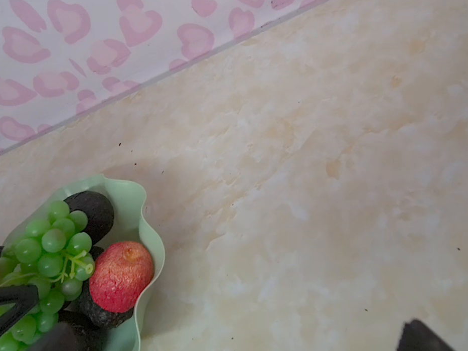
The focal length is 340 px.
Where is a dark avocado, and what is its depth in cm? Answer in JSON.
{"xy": [91, 202], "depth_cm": 33.5}
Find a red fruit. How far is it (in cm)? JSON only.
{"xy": [121, 278], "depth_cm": 29.0}
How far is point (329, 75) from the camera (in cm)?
39.9
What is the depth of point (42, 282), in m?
0.278
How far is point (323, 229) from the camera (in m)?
0.308
